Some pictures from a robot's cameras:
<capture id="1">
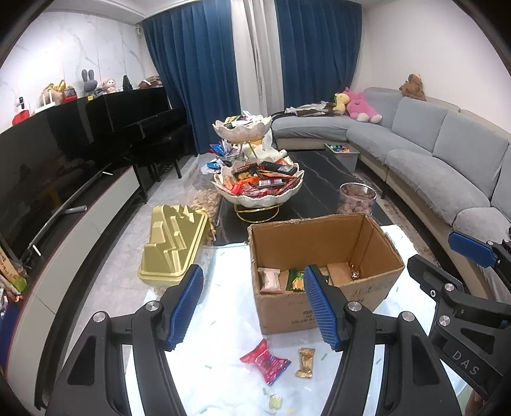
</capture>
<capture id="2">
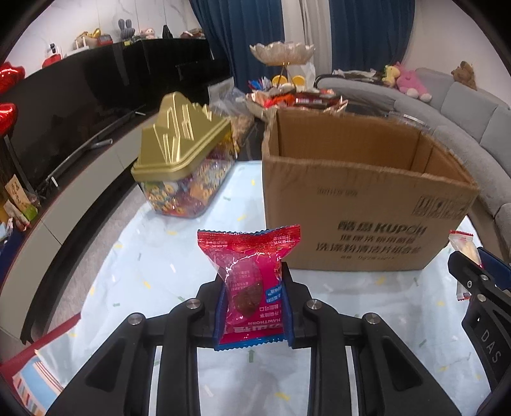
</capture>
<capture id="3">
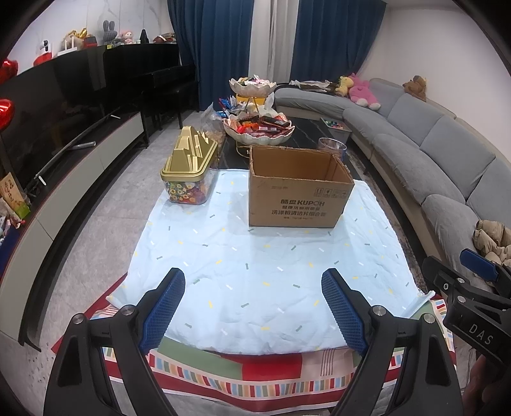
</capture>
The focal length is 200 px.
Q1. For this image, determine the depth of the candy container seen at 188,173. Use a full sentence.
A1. Judging by eye, the candy container seen at 188,173 is 0.47 meters from the camera.

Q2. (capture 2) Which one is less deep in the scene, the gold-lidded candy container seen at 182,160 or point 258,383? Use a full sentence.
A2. In the comparison between the gold-lidded candy container seen at 182,160 and point 258,383, the closer to the camera is point 258,383.

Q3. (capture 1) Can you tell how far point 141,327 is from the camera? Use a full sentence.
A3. Relative to the camera, point 141,327 sits at a depth of 0.06 meters.

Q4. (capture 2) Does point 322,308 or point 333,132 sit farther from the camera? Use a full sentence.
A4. As for point 322,308 and point 333,132, the farther away is point 333,132.

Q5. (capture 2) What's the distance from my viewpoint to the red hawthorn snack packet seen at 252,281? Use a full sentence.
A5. Relative to the camera, the red hawthorn snack packet seen at 252,281 sits at a depth of 0.09 meters.

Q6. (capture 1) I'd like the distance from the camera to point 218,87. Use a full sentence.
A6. The estimated depth of point 218,87 from the camera is 2.06 meters.

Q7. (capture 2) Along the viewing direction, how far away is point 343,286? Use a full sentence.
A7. Seen from the camera, point 343,286 lies at a depth of 0.21 meters.

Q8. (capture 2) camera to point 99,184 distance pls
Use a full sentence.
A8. Relative to the camera, point 99,184 sits at a depth of 0.89 meters.

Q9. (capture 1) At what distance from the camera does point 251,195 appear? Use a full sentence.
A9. The distance from the camera to point 251,195 is 0.55 meters.

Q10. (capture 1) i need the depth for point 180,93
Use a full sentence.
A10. The depth of point 180,93 is 2.11 meters.

